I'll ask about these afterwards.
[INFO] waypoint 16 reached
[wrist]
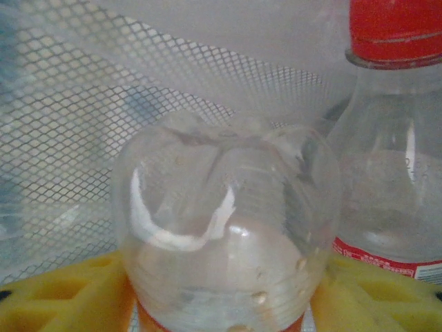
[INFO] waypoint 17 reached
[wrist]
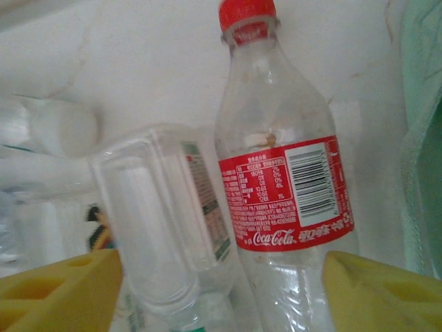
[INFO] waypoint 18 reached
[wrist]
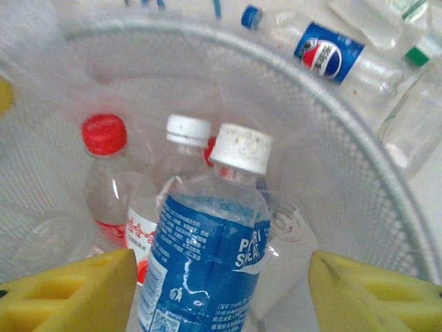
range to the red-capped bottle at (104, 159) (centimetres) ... 19.8
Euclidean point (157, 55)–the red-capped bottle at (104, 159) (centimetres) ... 9.4
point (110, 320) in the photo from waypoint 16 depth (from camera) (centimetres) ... 7.3
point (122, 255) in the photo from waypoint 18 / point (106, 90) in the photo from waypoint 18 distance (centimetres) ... 11.9
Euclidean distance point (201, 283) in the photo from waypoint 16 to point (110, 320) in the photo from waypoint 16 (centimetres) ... 3.5
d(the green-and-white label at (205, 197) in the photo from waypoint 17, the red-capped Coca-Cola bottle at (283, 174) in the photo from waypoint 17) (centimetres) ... 5.7
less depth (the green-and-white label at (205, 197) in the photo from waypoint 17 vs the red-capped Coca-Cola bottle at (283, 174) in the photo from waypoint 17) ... red-capped Coca-Cola bottle
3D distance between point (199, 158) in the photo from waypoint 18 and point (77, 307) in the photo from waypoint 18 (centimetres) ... 14.1
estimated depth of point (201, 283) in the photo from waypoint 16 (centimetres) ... 9.9
